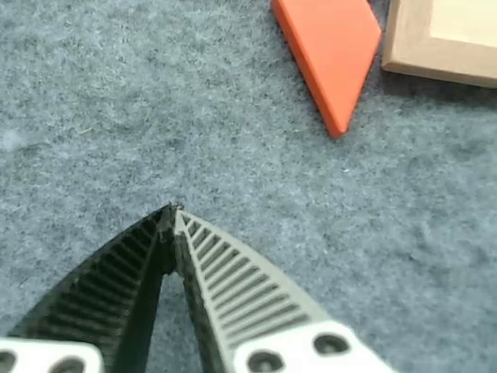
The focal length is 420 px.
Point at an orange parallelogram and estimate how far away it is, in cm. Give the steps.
Pixel: (328, 24)
Endpoints: (289, 47), (371, 9)
Apparent size = √((371 − 289)² + (47 − 9)²) = 90 px
Actual size ≈ 2.6 cm
Distance from the camera = focal length × actual size ÷ apparent size = 420 × 2.6 ÷ 90 = 12.1 cm
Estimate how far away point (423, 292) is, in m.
0.12
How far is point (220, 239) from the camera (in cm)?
10.8
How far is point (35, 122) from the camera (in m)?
0.14
